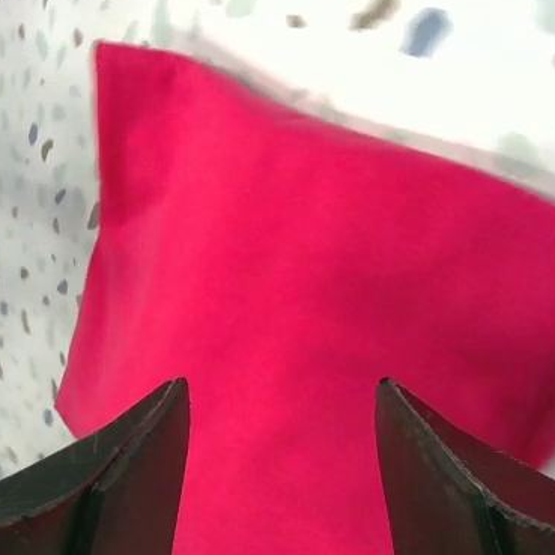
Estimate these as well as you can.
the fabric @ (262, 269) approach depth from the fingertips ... 3in
